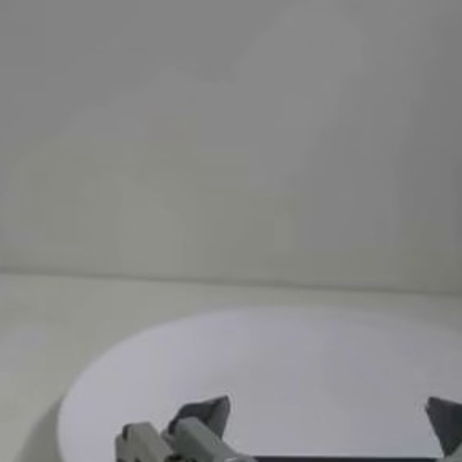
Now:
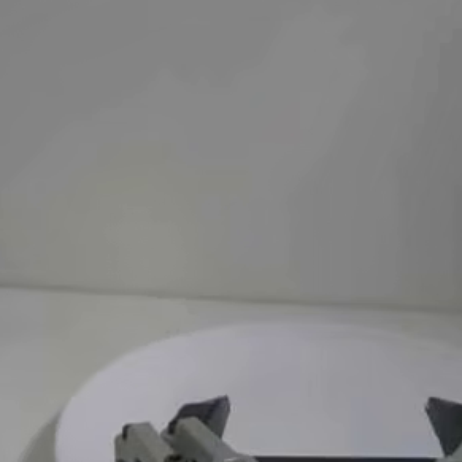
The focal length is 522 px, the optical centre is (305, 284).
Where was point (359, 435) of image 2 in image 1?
[356, 419]
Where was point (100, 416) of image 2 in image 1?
[103, 405]
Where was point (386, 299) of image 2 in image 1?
[385, 283]
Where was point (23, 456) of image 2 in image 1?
[28, 441]
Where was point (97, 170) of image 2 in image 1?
[96, 156]
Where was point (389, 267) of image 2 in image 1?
[388, 251]
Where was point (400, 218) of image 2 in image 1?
[399, 202]
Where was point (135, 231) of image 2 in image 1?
[135, 216]
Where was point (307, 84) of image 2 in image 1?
[305, 68]
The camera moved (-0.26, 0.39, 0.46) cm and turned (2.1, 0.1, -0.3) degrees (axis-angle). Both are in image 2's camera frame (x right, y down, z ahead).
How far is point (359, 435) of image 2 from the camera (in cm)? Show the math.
Match in image 1: (356, 419)
Lens distortion: small
Without the rotation = (356, 419) rotated by (-2.1, -0.1, 0.3) degrees = (355, 440)
Parallax in y = 440 − 435 = 5 px, too small to triangulate
Estimated depth ≈ 35.3 cm
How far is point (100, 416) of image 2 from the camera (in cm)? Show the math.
Match in image 1: (103, 405)
Lens distortion: small
Without the rotation = (103, 405) rotated by (-2.1, -0.1, 0.3) degrees = (99, 424)
Parallax in y = 424 − 416 = 8 px, too small to triangulate
Estimated depth ≈ 30.5 cm
